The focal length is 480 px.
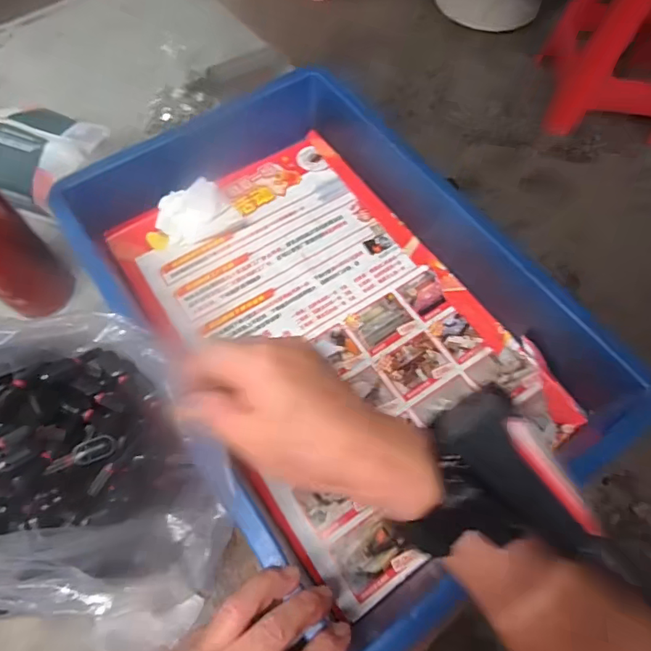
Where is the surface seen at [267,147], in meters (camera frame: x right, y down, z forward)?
(-0.062, -0.191, 0.511)

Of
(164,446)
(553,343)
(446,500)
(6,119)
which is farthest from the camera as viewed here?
(6,119)

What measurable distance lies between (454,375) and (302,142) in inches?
11.80

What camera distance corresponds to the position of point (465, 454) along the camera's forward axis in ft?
0.634

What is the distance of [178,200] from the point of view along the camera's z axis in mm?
461

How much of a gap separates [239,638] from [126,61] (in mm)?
619

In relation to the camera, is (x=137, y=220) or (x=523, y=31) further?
(x=523, y=31)

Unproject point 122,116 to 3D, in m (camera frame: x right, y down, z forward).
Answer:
(-0.230, -0.238, 0.542)

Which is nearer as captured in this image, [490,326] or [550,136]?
[490,326]

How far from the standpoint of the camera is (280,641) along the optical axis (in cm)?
24.6

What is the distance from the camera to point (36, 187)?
42.8cm

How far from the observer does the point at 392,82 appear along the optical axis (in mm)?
1563

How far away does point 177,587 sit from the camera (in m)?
0.326

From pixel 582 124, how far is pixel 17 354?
160.0 centimetres

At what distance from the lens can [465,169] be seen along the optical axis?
1.383 meters

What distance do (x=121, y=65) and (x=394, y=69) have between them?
4.113 ft

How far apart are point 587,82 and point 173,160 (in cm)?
138.0

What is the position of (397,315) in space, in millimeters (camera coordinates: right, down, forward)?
(65, -9, 437)

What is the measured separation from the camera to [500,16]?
169.1 centimetres

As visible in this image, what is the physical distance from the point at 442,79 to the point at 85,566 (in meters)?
1.698

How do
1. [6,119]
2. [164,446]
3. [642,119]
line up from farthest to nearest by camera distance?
[642,119] → [6,119] → [164,446]

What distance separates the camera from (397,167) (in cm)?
46.5

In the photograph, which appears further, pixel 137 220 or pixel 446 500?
pixel 137 220
